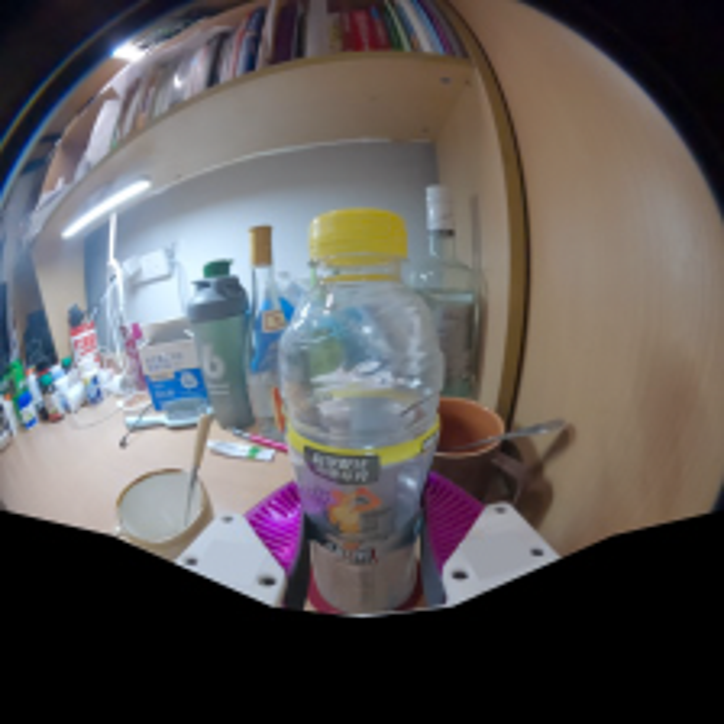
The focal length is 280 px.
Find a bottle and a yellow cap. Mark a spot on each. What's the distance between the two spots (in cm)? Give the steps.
Bottle: pixel (360, 357), depth ~ 7.8 cm
Yellow cap: pixel (376, 227), depth ~ 8.1 cm
Gap across the image ~ 4.0 cm
Depth gap = 8.1 - 7.8 = 0.3 cm
Straight-line distance = sqrt(gap across the image**2 + depth gap**2) = sqrt(4.0**2 + 0.3**2) = 4.0 cm
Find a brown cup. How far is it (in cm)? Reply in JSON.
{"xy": [476, 470], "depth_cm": 20.2}
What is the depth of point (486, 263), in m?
0.280
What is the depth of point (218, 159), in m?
0.372
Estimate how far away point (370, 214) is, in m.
0.079
